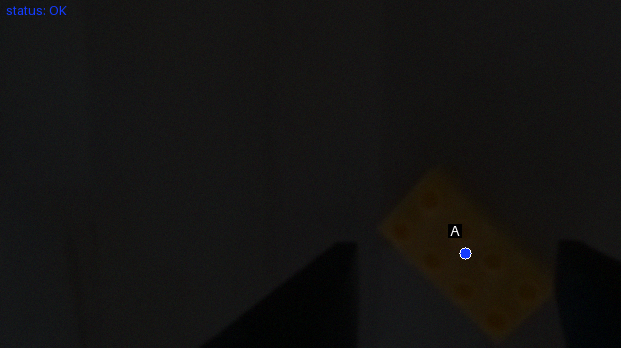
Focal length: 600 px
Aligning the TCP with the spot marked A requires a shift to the right.
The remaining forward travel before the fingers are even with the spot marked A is 10.3 cm.
